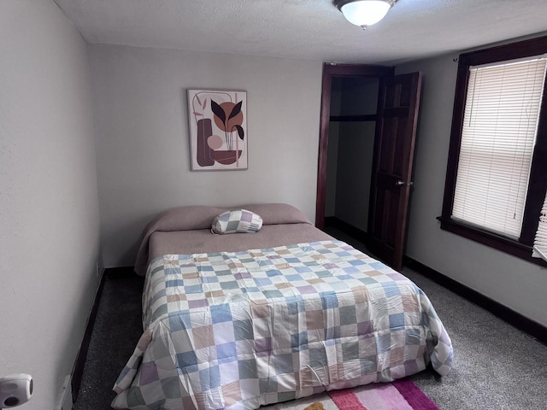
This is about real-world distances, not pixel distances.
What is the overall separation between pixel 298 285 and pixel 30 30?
1.80 meters

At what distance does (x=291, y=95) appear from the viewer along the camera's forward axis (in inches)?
148

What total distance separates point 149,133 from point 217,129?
63 centimetres

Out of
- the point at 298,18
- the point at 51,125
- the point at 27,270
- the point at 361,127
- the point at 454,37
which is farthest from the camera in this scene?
the point at 361,127

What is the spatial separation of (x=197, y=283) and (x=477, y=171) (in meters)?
2.50

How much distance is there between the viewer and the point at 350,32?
2619 mm

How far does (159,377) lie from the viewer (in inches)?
68.5

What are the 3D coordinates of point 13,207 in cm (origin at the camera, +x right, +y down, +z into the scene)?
(-92, 1, 128)

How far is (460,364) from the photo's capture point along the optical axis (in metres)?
2.32

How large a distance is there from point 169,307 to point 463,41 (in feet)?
9.39

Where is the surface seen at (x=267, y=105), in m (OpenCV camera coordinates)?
(-0.07, -1.01, 3.69)

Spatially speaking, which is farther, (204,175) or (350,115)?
(350,115)

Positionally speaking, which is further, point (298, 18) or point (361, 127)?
point (361, 127)

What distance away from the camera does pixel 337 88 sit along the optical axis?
202 inches

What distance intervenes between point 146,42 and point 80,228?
1.67 m

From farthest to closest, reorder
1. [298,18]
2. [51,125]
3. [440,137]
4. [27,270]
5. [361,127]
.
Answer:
[361,127], [440,137], [298,18], [51,125], [27,270]

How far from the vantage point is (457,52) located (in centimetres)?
322

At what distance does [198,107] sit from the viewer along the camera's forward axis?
344cm

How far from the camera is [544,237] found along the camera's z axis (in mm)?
2557

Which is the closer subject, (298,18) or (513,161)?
(298,18)

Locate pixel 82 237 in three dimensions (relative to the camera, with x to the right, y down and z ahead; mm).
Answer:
(-1314, 220, 2500)

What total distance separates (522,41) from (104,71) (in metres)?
3.33

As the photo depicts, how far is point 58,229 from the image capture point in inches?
73.4
